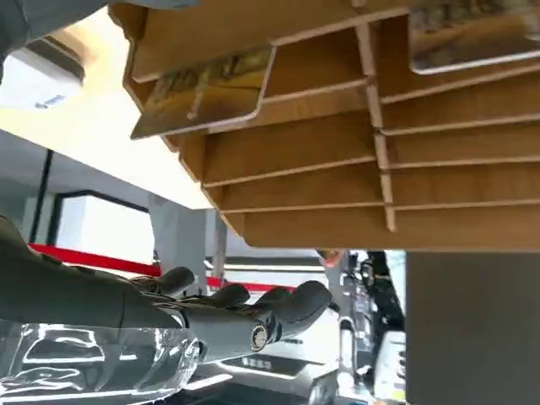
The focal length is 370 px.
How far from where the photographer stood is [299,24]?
0.13 metres

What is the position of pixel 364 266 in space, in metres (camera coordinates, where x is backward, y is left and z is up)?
(-2.099, -0.522, -0.358)

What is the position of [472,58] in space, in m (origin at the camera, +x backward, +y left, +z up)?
(-0.095, -0.050, 0.036)

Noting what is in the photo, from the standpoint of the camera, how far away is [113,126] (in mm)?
389

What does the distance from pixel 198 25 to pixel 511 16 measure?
4.29 inches

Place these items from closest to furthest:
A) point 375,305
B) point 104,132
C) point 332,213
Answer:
point 332,213
point 104,132
point 375,305

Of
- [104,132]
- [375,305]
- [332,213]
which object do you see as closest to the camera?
[332,213]

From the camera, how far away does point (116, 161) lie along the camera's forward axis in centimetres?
49.5

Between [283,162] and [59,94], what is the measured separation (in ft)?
0.66

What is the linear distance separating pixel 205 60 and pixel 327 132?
72 millimetres

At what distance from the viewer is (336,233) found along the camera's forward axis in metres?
0.23

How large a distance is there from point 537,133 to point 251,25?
0.417 ft

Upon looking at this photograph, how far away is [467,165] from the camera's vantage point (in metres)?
0.19

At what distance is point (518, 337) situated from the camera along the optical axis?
24.5 centimetres

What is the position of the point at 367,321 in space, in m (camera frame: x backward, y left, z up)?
(-1.989, -0.514, -0.638)

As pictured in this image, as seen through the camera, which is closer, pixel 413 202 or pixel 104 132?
pixel 413 202

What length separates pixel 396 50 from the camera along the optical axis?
0.15 m

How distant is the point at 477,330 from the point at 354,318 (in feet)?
6.16

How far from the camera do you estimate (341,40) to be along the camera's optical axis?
0.15 meters

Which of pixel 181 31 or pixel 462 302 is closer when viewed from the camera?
pixel 181 31

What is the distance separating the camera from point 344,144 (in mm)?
181

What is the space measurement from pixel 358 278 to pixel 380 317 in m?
0.24

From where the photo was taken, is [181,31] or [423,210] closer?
[181,31]
